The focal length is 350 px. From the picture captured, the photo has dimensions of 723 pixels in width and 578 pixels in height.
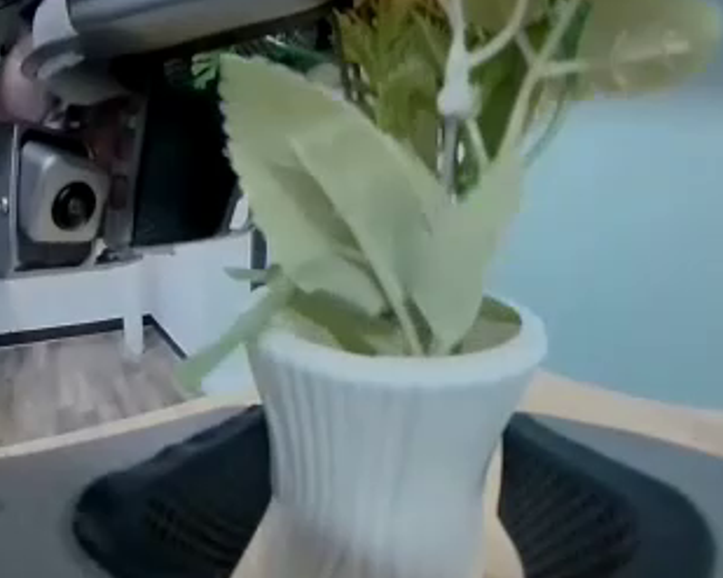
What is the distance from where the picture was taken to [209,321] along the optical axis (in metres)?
1.69

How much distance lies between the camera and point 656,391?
2.358ft

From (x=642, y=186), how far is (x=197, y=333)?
1.89 metres

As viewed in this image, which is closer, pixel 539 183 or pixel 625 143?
pixel 625 143

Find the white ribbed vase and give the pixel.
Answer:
(384, 518)

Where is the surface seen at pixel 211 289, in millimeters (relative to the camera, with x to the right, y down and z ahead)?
(-719, 10, 1645)

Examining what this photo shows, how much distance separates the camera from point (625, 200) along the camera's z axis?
708mm

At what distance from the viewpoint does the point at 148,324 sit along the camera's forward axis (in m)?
2.35

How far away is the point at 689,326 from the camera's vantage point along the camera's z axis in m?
0.65

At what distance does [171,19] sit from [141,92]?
39mm

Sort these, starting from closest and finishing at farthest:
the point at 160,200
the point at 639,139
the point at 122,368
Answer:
the point at 160,200 → the point at 639,139 → the point at 122,368

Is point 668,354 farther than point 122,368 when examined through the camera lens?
No

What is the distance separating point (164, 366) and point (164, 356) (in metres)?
0.11

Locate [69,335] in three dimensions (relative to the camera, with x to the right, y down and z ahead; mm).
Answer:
(-1978, 367, 2048)

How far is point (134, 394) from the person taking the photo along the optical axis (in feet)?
5.40

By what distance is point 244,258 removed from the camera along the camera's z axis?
173.7 centimetres

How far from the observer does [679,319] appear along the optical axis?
0.66 meters

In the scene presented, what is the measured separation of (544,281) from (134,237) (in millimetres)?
961
